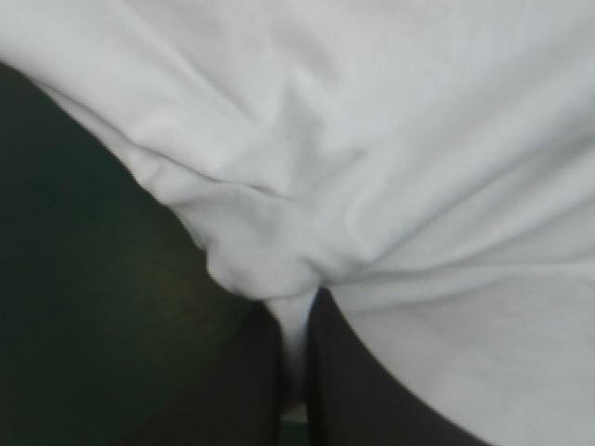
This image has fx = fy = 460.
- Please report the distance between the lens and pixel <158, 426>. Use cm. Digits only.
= 6.2
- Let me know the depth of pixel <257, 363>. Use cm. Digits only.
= 8.1
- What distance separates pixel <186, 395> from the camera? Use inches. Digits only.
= 2.8
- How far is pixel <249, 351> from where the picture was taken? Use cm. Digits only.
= 8.5
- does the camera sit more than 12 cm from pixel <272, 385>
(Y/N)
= N
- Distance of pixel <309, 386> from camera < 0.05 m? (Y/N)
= N
